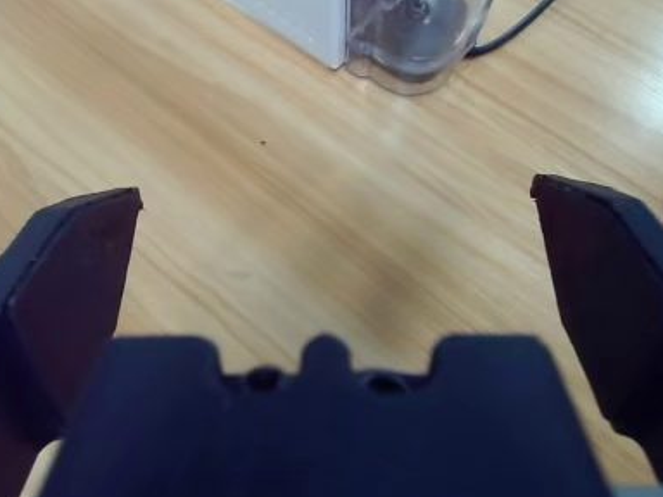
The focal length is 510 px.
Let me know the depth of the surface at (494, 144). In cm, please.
Estimated at 34 cm.
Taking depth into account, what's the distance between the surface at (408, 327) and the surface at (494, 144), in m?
Somewhere around 0.14 m.
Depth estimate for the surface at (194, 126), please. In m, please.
That's 0.35 m.
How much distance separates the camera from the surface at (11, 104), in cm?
About 35 cm.
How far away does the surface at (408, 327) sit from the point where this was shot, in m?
The depth is 0.31 m.
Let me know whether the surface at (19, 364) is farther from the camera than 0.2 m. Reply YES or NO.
NO
